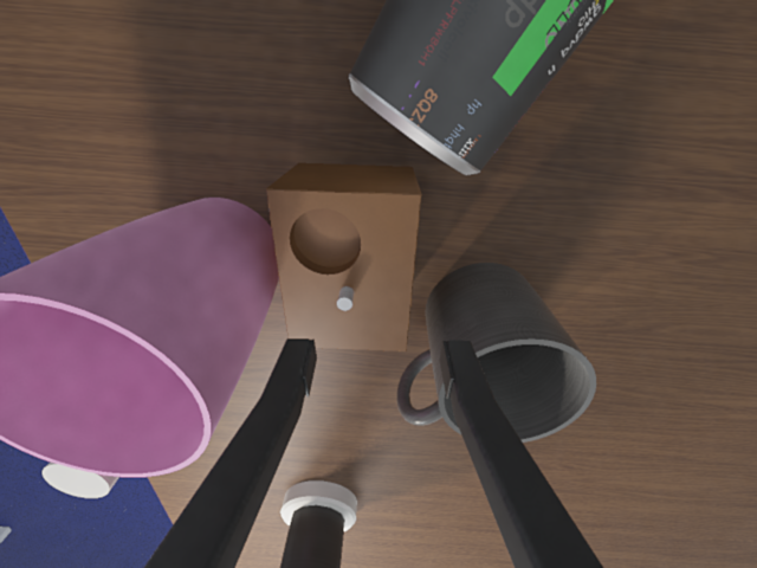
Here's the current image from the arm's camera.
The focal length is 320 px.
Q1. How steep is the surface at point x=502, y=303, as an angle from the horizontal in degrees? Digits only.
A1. 90

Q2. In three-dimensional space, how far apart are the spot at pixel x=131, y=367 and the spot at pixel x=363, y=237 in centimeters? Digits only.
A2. 14.9

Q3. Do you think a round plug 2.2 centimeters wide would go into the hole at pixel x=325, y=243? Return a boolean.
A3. True

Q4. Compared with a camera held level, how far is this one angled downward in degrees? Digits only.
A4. 59

